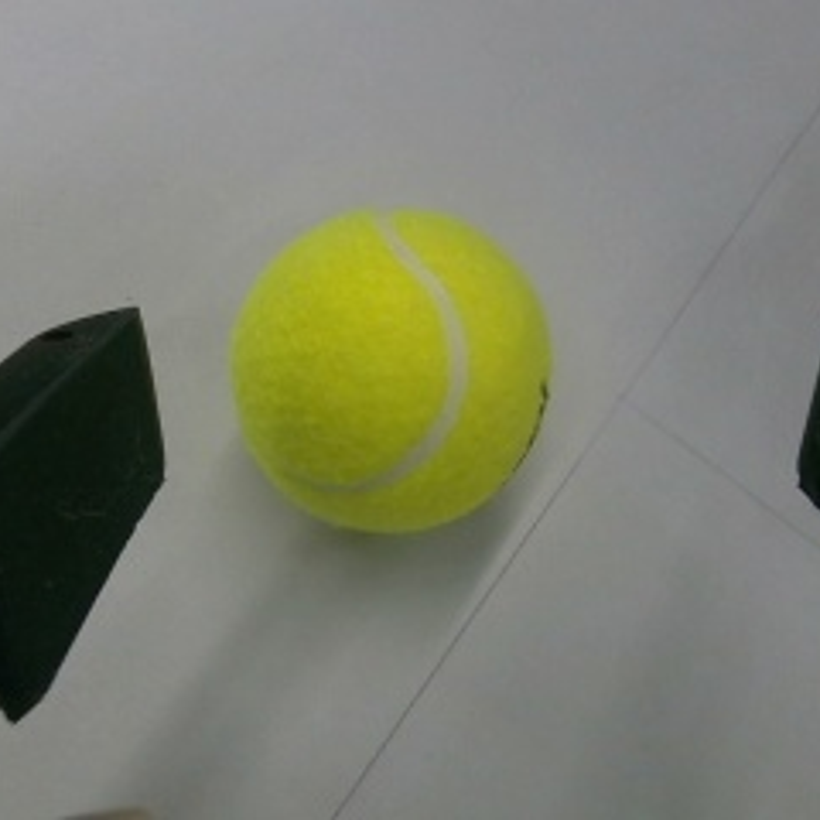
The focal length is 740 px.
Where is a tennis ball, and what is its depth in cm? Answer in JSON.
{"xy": [391, 370], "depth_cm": 12.5}
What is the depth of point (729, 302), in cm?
23.0
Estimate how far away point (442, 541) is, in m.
0.178
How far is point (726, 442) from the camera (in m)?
0.208
